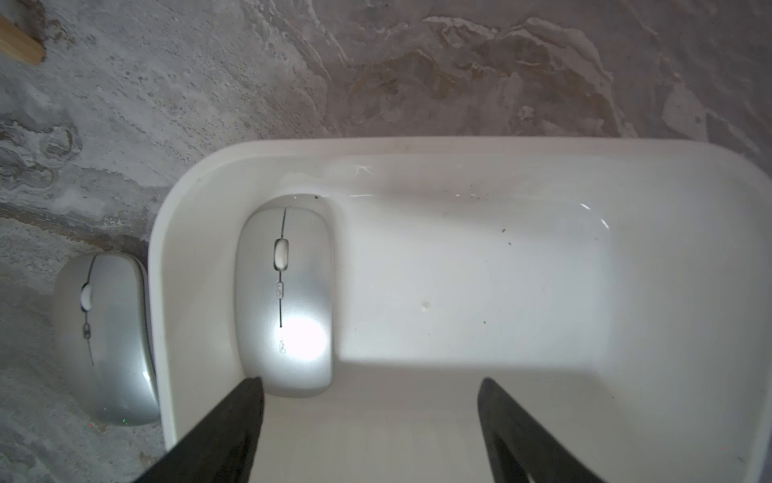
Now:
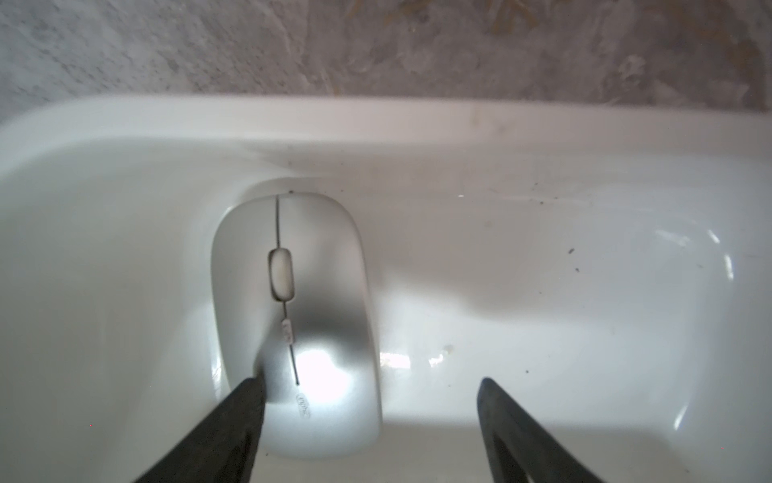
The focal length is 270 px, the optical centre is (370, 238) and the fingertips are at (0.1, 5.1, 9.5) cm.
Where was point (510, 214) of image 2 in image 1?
[458, 206]
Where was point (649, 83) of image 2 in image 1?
[539, 121]
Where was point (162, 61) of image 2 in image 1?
[240, 123]
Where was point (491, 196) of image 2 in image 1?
[445, 195]
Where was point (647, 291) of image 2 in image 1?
[561, 256]
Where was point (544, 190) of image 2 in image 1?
[478, 190]
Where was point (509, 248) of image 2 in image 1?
[461, 229]
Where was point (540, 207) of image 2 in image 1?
[479, 200]
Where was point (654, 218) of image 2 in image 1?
[557, 205]
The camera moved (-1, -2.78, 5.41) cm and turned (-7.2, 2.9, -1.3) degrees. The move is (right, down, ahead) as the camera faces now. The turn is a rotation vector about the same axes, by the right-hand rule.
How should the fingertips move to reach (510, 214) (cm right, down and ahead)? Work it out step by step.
In image 1: (458, 206)
Lens distortion: small
Without the rotation = (458, 206) rotated by (7.2, -2.9, 1.3) degrees = (446, 174)
Disparity in x = 446 - 510 = -64 px
Pixels from centre = 446 - 370 = 76 px
Depth = (focal length * move right - pixels from centre * move ahead) / disparity = (270 * (-1) - 76 * 5.41) / (-64) = (-270 - 411.16) / (-64) = -681.16 / (-64) = 10.6 cm
Right of the camera = (x - centre x) * depth / focal length = (510 - 370) * 10.6 / 270 = 5.5 cm
Down from the camera = (y - centre y) * depth / focal length = (214 - 238) * 10.6 / 270 = -0.9 cm
From the fingertips = (right, down, depth) - fingertips = (5.5, -0.9, 10.6) - (0.1, 5.1, 9.5) = (5.4, -6.0, 1.1) cm
If I closed now, would that point be between the fingertips? no
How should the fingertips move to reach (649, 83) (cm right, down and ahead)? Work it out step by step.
In image 1: (539, 121)
Lens distortion: small
Without the rotation = (539, 121) rotated by (7.2, -2.9, 1.3) degrees = (534, 87)
Disparity in x = 534 - 649 = -115 px
Pixels from centre = 534 - 370 = 164 px
Depth = (focal length * move right - pixels from centre * move ahead) / disparity = (270 * (-1) - 164 * 5.41) / (-115) = (-270 - 887.24) / (-115) = -1157.24 / (-115) = 10.1 cm
Right of the camera: about 10.5 cm
Down from the camera: about -5.4 cm
From the fingertips = (right, down, depth) - fingertips = (10.5, -5.4, 10.1) - (0.1, 5.1, 9.5) = (10.4, -10.5, 0.6) cm
If I closed now, would that point be between the fingertips? no
